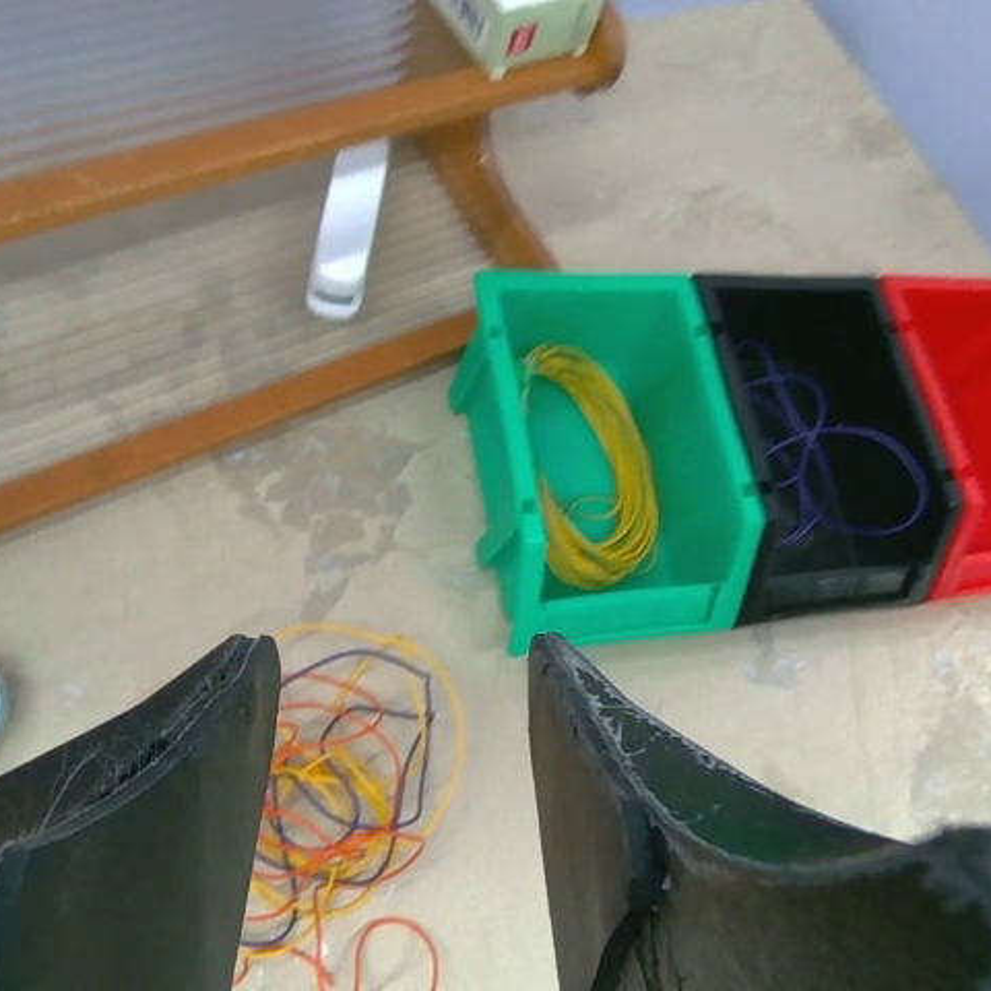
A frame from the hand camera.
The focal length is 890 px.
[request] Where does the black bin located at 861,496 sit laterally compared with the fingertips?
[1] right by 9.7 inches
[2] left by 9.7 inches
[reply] 1
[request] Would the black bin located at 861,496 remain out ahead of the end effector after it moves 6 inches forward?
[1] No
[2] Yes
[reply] 2
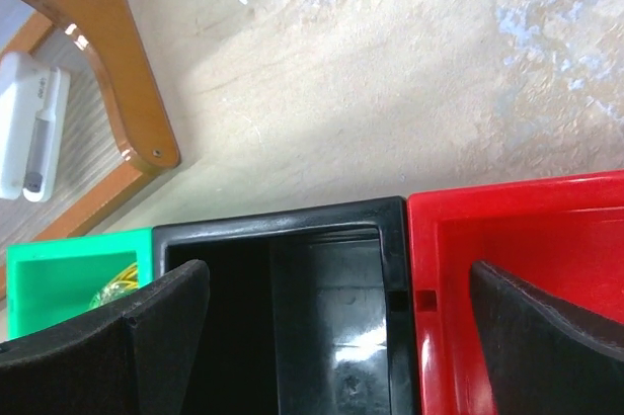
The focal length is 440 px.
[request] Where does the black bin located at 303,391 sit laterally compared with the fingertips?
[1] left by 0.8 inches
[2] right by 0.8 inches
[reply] 1
